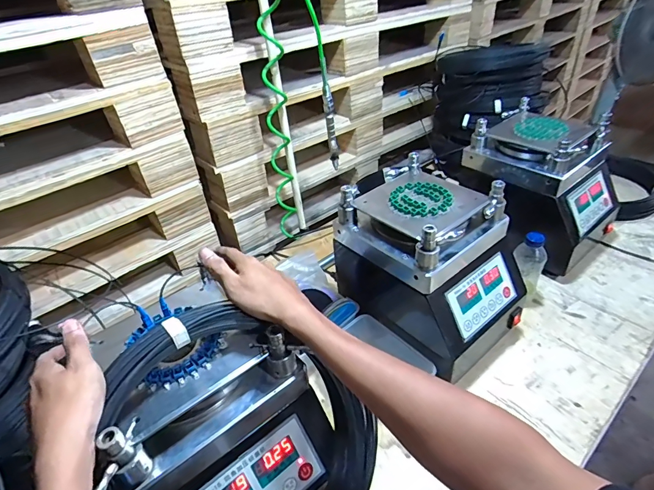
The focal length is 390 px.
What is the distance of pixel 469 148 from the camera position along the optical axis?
893 mm

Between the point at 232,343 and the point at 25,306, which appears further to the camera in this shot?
the point at 25,306

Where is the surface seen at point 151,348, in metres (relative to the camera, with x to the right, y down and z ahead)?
(-0.174, 0.103, 0.390)

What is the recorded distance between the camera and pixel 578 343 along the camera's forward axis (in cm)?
73.4

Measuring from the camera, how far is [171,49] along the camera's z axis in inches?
32.41

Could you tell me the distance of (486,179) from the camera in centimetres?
92.9

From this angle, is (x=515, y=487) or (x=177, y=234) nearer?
(x=515, y=487)

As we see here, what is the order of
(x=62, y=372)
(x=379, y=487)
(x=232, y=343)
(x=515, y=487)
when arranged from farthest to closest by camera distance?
(x=379, y=487) > (x=232, y=343) > (x=62, y=372) > (x=515, y=487)

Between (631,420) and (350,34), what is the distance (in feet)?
5.22

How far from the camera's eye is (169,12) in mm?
750

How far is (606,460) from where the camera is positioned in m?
1.32

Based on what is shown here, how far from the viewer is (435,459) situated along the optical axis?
0.33 meters

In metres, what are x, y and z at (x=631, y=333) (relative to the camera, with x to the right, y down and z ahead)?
(0.578, 0.169, 0.744)

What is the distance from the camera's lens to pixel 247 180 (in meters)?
1.01

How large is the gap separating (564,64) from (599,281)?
4.814ft

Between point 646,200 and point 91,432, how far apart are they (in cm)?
129.4

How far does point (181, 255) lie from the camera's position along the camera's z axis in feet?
3.25

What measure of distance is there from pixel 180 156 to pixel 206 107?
12.3 centimetres

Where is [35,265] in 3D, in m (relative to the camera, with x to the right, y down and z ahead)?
(-0.515, 0.036, 0.692)

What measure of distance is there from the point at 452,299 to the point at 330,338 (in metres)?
0.30

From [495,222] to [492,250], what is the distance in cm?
23.5

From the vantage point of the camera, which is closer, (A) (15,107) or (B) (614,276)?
(A) (15,107)

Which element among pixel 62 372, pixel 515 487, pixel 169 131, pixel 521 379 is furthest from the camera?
pixel 169 131
